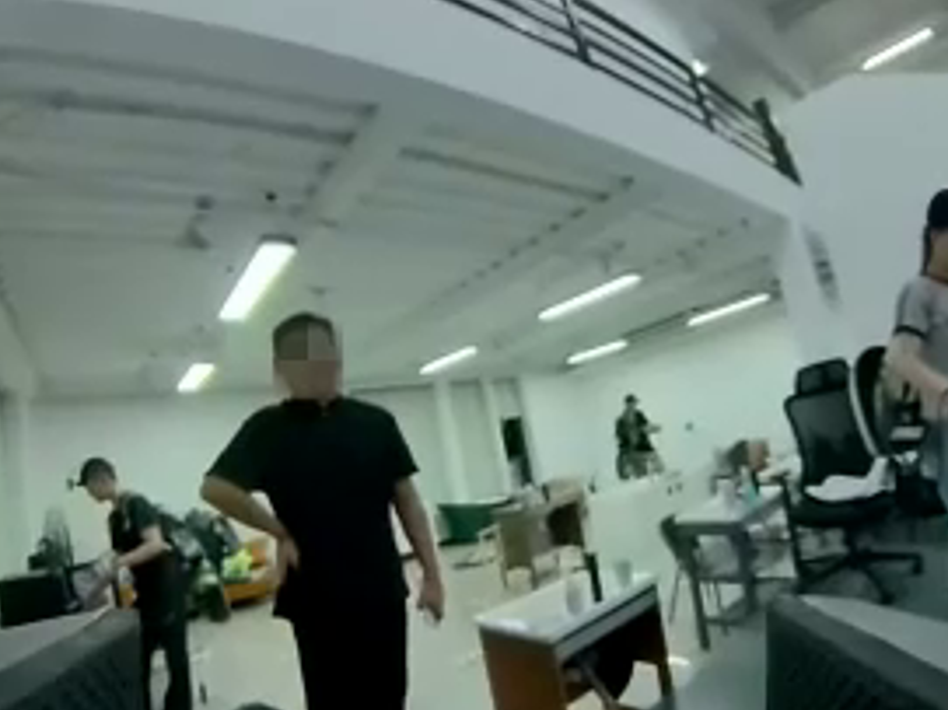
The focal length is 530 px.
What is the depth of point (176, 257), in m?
3.138
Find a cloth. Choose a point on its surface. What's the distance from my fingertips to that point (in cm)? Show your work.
Where the fingertips would meet: pixel (497, 604), depth ≈ 11.0 cm
Cloth: pixel (327, 470), depth ≈ 142.9 cm
Forward = object depth − fingertip depth = 142.9 − 11.0 = 131.9 cm
Right of the fingertips ≈ -37.9 cm
Down from the fingertips ≈ 25.3 cm
Total distance = √(forward² + right² + down²) = √(131.9² + (-37.9)² + 25.3²) = 139.5 cm
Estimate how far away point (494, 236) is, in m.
3.892
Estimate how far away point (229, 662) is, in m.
3.576
